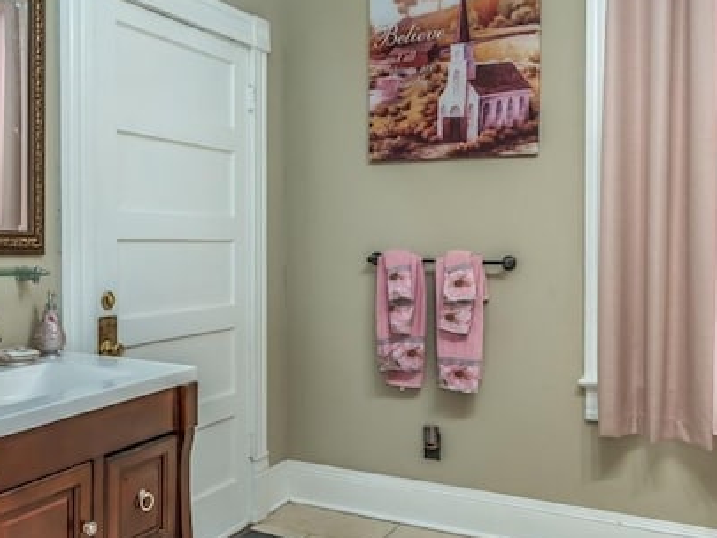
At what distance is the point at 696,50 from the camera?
2.32m

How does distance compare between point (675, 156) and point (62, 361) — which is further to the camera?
point (675, 156)

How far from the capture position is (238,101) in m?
2.83

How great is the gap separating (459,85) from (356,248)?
79 cm

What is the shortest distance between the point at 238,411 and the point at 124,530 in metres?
1.25

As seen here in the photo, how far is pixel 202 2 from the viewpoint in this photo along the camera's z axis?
2590mm

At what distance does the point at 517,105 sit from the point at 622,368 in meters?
1.04

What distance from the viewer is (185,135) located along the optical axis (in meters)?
2.55

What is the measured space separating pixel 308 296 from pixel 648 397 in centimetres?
143

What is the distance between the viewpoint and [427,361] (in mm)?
2887

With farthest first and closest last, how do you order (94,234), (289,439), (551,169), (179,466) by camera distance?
(289,439), (551,169), (94,234), (179,466)

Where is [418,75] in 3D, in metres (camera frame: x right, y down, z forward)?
(0.24, -0.79, 2.84)

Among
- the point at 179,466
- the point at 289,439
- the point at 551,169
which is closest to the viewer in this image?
the point at 179,466

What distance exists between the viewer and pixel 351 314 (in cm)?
303

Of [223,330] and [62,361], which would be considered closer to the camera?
[62,361]

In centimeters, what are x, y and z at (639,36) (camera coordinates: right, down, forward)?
(96, -80, 241)

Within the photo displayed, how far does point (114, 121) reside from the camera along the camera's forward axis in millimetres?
2243

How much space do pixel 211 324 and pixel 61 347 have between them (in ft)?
2.65

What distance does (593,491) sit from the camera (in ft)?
8.71

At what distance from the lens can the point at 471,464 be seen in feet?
9.32

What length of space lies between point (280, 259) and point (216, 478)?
37.7 inches

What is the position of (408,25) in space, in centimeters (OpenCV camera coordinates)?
(20, -100, 286)
